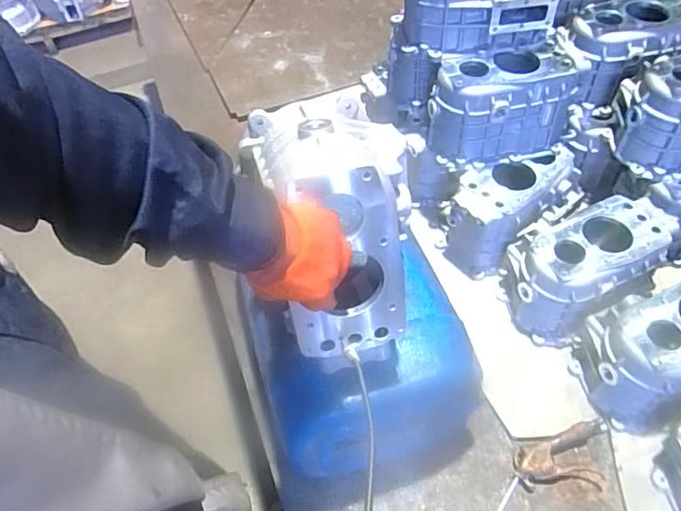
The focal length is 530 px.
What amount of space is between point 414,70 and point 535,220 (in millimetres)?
365

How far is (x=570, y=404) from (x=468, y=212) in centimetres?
36.0

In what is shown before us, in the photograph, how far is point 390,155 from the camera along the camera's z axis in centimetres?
52.8

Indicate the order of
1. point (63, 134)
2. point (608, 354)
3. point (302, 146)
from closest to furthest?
point (63, 134) → point (302, 146) → point (608, 354)

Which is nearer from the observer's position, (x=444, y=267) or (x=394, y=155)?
(x=394, y=155)

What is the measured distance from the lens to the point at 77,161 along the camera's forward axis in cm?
31.3

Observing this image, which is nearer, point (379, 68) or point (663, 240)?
point (663, 240)

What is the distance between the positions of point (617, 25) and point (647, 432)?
0.696 m

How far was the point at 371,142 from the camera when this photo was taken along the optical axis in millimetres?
537

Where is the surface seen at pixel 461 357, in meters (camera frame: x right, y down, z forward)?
(0.157, 0.133, 0.692)

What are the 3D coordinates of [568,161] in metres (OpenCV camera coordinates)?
(0.408, -0.169, 0.950)

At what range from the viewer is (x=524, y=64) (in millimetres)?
923

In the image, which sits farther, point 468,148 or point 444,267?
point 444,267

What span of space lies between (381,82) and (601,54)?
1.401 feet

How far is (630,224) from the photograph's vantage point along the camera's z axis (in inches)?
34.56

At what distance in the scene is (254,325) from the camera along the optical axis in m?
0.765

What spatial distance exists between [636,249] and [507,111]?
0.999 ft

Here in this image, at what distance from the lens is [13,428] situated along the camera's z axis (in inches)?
6.18

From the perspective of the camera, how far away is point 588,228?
885 mm

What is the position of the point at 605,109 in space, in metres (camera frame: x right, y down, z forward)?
(0.509, -0.280, 1.017)

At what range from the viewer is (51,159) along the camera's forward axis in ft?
1.011

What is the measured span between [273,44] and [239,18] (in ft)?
0.681

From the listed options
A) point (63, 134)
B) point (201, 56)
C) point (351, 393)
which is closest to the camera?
point (63, 134)
